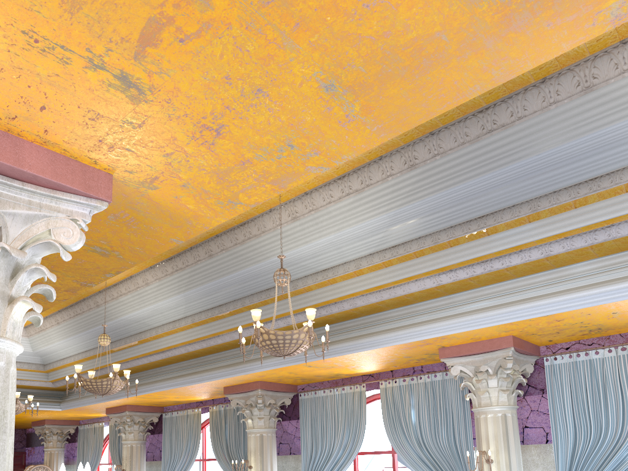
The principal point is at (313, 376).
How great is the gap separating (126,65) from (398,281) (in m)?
4.87

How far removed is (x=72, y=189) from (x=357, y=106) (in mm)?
1406

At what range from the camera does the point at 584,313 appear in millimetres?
5799

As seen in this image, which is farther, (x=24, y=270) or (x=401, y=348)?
(x=401, y=348)

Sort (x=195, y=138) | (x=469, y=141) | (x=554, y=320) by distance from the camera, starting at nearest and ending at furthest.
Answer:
1. (x=195, y=138)
2. (x=469, y=141)
3. (x=554, y=320)

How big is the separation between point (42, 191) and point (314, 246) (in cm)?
452

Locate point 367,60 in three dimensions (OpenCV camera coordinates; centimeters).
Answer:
(20, -119, 198)

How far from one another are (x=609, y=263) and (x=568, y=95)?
76.1 inches

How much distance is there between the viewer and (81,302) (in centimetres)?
1009

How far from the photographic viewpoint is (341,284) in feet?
23.0

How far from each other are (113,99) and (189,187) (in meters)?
0.73

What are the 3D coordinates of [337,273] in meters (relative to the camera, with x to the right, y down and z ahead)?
(0.31, -1.36, 6.88)

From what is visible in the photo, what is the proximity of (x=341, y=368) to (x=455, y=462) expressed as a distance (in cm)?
238

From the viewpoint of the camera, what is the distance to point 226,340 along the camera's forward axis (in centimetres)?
898

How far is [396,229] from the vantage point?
6.18 m

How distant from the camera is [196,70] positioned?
2.00 m

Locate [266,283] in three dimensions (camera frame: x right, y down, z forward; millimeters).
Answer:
(-697, -1365, 7701)

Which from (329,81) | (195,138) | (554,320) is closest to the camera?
(329,81)

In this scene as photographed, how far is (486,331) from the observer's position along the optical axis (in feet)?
21.4

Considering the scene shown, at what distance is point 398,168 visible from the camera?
558cm

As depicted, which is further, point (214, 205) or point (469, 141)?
point (469, 141)

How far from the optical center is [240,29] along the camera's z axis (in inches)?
71.5
